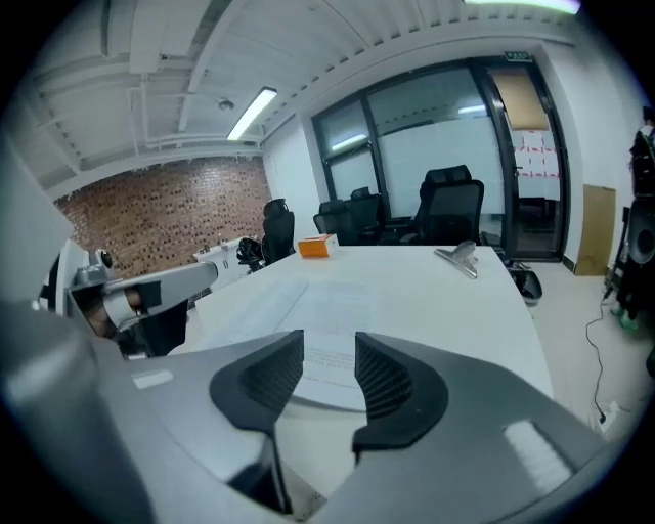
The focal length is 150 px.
Compute the depth of the pages near [330, 306] in camera coordinates. [millimetres]
Answer:
roughly 281 mm
From where this photo was taken, how far away is the surface at [213, 223], in millimetres?
Answer:
roughly 2262 mm
Judge whether the surface at [356, 181] lies more than 4000 mm away from the camera. Yes or no?
Answer:
no
